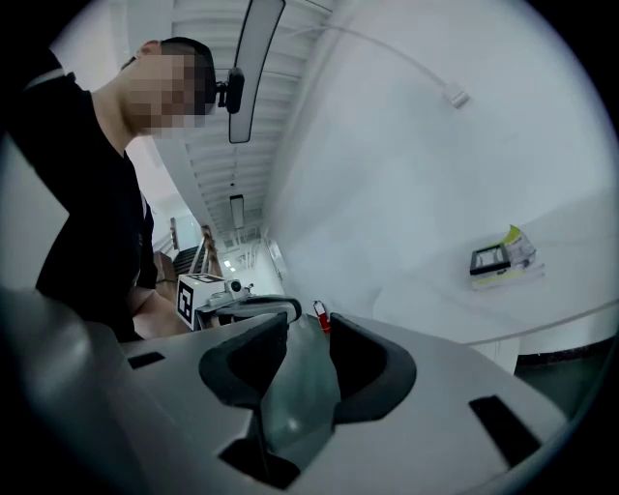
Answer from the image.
Operator: Next, the distance between the point at 236,208 and the point at 236,248.
[A] 4.35 metres [B] 1.70 metres [C] 2.72 metres
Robot: C
Operator: Estimate the depth separation of the point at 241,129 relative to the point at 188,304.
[A] 3.00 metres [B] 1.95 metres [C] 1.27 metres [D] 0.82 metres
Robot: D
Operator: depth from camera for the point at 201,165
[A] 0.68 metres [B] 3.28 metres [C] 0.31 metres [D] 1.49 metres
Robot: D
